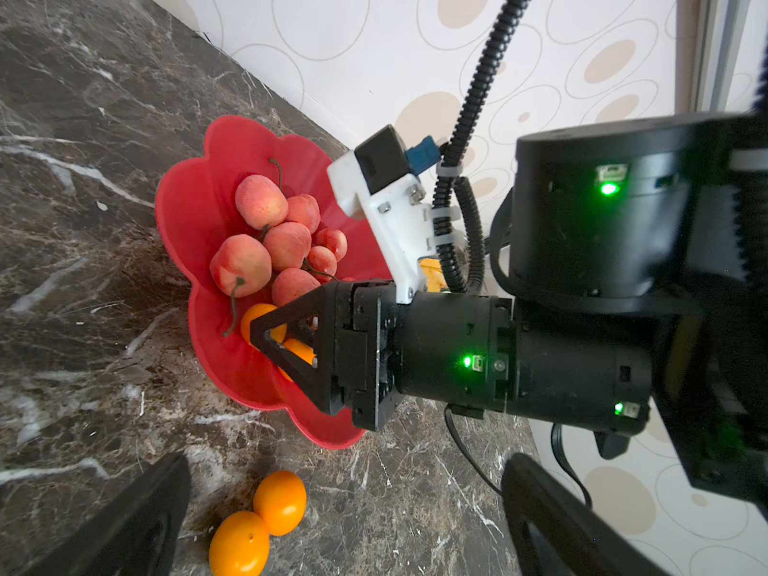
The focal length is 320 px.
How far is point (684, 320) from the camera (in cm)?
11.9
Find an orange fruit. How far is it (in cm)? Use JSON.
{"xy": [238, 550], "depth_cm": 17.2}
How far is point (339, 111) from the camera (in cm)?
45.5
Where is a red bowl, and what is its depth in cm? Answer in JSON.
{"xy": [197, 210], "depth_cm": 22.0}
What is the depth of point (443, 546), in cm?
33.9
